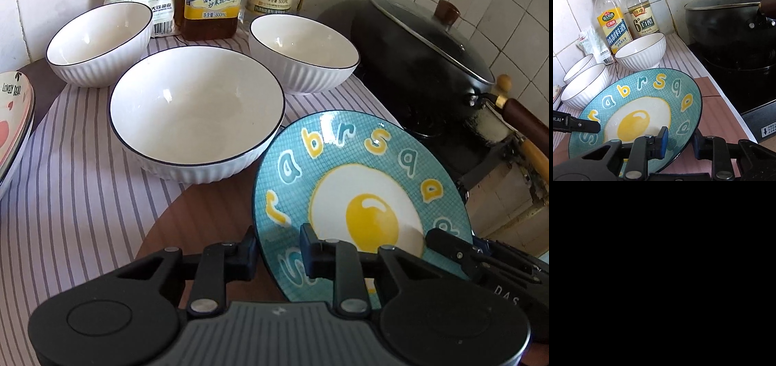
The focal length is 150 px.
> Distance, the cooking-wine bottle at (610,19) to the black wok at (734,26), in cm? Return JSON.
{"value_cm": 33.0}
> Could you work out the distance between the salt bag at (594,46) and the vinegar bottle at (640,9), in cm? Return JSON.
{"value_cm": 19.5}
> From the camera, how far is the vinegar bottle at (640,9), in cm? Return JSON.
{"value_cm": 37.5}
